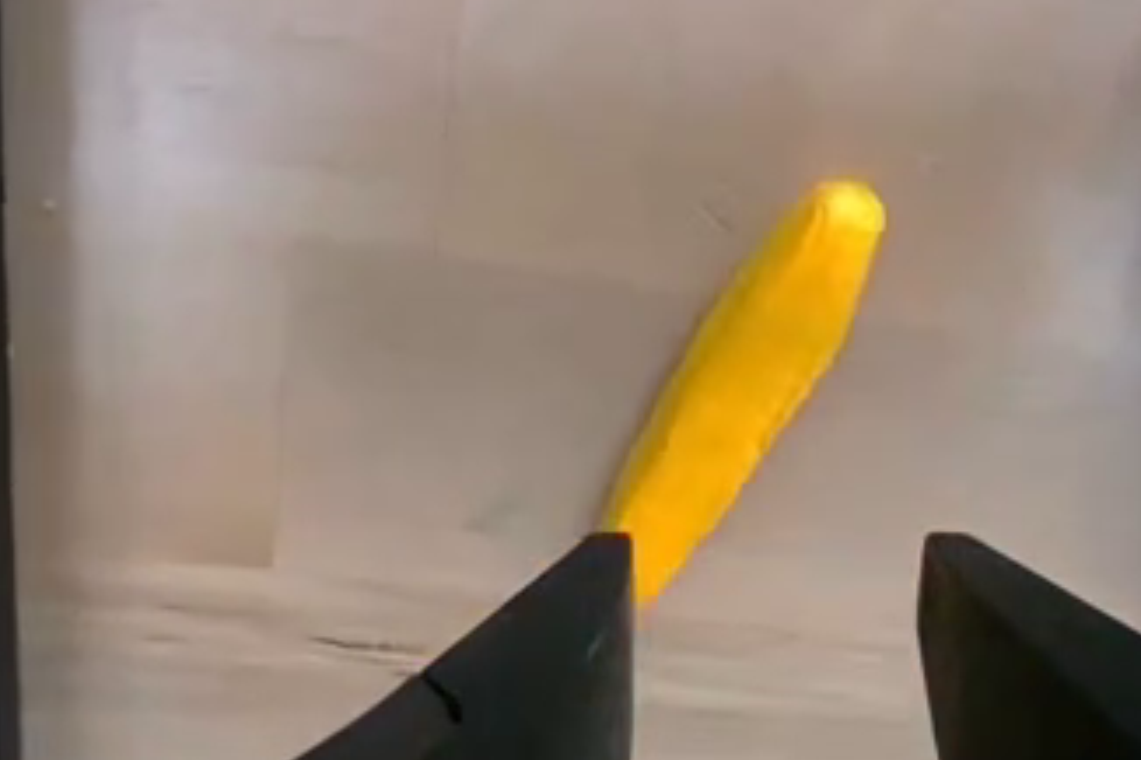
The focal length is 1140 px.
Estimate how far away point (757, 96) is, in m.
0.136
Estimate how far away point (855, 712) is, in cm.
16.7
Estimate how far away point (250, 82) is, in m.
0.132
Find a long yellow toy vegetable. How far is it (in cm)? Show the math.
Position in the image: (775, 327)
Edges: (690, 350), (787, 419)
Apparent size = sqrt((787 - 690)**2 + (419 - 350)**2) = 119 px
Real size ~ 1.5 cm
Depth = focal length * real size / apparent size = 1140 * 1.5 / 119 = 14.4 cm
